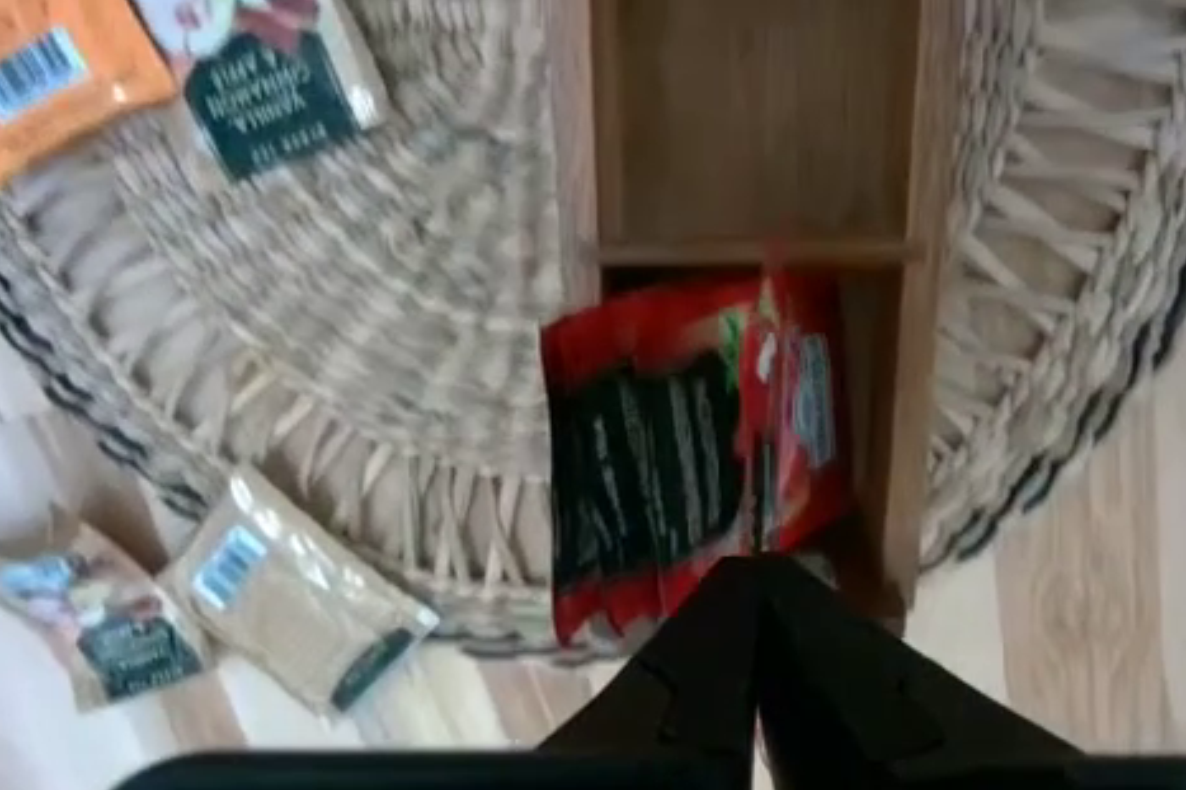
For a 180 mm opening, is the tan sachet at (298, 605) narrow enough? Yes or no? yes
depth check: the red strawberry sachet at (692, 369) vs the tan sachet at (298, 605), which is farther
Answer in a sentence. Of the pair the red strawberry sachet at (692, 369) and the tan sachet at (298, 605), the one farther out is the tan sachet.
In the actual world, the red strawberry sachet at (692, 369) is how far from the tan sachet at (298, 605)? Roughly is fine. Answer in a sentence. The red strawberry sachet at (692, 369) and the tan sachet at (298, 605) sit about 171 mm from each other.
